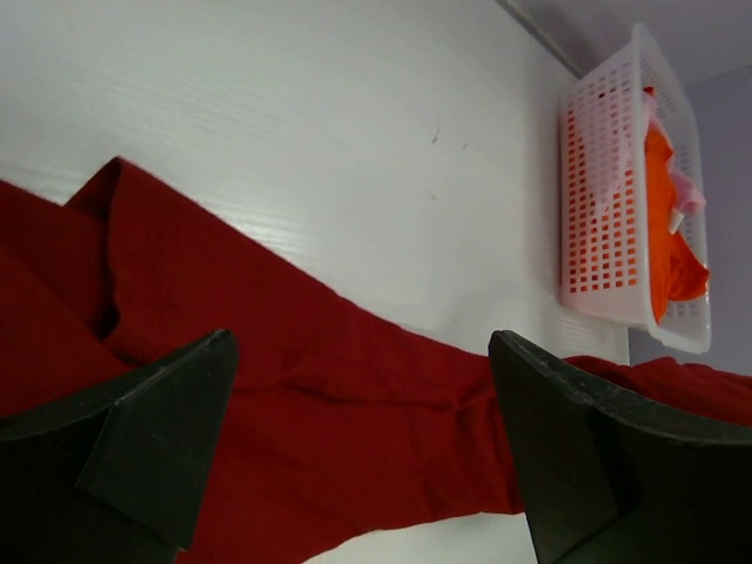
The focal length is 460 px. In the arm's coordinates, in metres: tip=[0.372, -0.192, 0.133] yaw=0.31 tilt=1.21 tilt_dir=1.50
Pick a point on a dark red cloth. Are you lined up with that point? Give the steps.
Dark red cloth: at (364, 425)
Where the gripper would land, going straight down: (205, 349)
Offset right in the picture ≈ 0.094 m
Offset up in the picture ≈ -0.045 m
Picture right, in the arm's axes = (cos(yaw), sin(yaw)) = (cos(0.31), sin(0.31)) = (0.952, 0.305)
Picture up, in the arm's axes = (-sin(yaw), cos(yaw)) = (-0.305, 0.952)
Move = offset right × picture right + offset up × picture up = 0.094 × (0.952, 0.305) + (-0.045) × (-0.305, 0.952) = (0.103, -0.014) m
Target = tip + move = (0.372, -0.192) + (0.103, -0.014) = (0.475, -0.206) m
Length of the move = √(0.103² + (-0.014)²) = 0.104 m
Lined up (within 0.02 m)? 0.104 ≥ 0.02, so no
